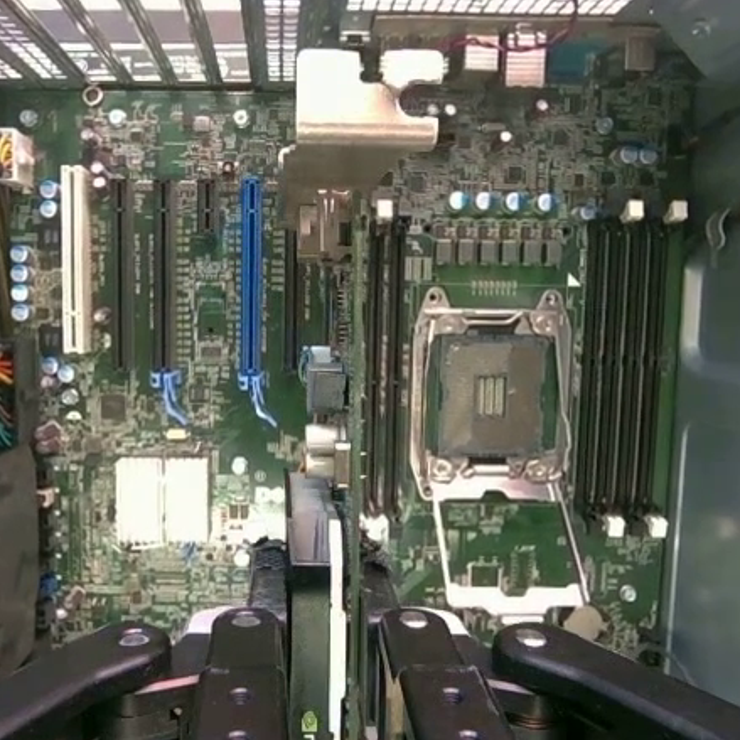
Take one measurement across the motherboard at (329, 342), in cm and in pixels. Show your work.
Real span ~ 30.3 cm
Endpoints: (39, 335), (672, 351)
Span in the image = sqrt((672 - 39)**2 + (351 - 335)**2) = 633 px
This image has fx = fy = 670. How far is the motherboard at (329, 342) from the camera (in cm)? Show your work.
Distance = focal length * real span / span in the image = 670 * 30.3 / 633 = 32.1 cm
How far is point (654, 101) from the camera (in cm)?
30.8
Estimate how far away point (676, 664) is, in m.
0.319
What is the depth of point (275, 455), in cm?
32.3
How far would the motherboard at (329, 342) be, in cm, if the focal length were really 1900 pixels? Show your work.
Distance = focal length * real span / span in the image = 1900 * 30.3 / 633 = 90.9 cm
